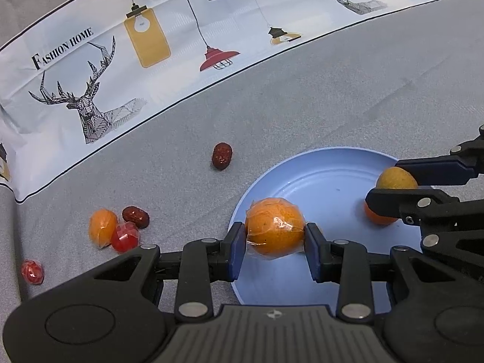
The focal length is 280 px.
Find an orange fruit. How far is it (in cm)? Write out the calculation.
Position in the image: (275, 223)
Opposite edges: (271, 198), (280, 256)
Size in the image = sqrt((280 - 271)^2 + (256 - 198)^2) = 59 px
Physical size: about 3.5 cm
Depth = focal length * physical size / size in the image = 280 * 3.5 / 59 = 16.6 cm
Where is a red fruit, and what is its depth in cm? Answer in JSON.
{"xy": [126, 236], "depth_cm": 24.5}
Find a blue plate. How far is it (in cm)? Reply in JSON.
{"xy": [329, 182], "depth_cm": 28.4}
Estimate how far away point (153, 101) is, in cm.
42.8
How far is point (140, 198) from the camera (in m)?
0.303
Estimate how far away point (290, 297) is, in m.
0.213
